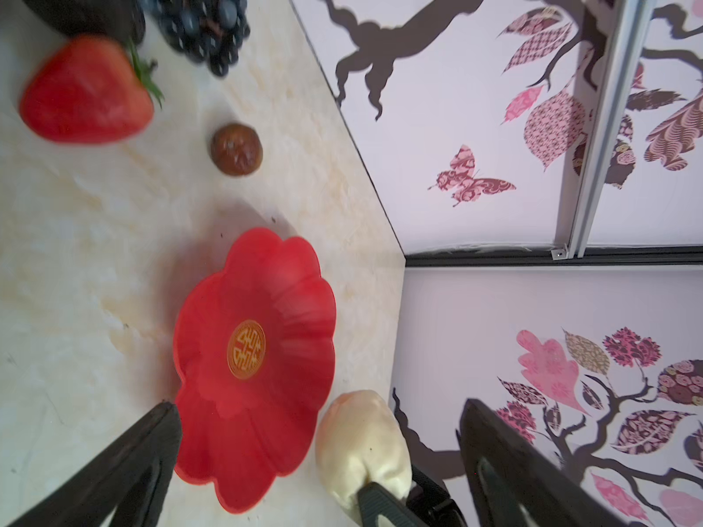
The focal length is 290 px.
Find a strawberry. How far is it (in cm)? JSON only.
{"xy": [88, 103], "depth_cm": 18.6}
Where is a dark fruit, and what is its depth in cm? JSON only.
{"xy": [237, 147], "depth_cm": 28.9}
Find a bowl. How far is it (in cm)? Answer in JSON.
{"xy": [255, 328], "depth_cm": 35.2}
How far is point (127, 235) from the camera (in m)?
0.236
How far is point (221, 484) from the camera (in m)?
0.246
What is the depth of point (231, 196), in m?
0.331
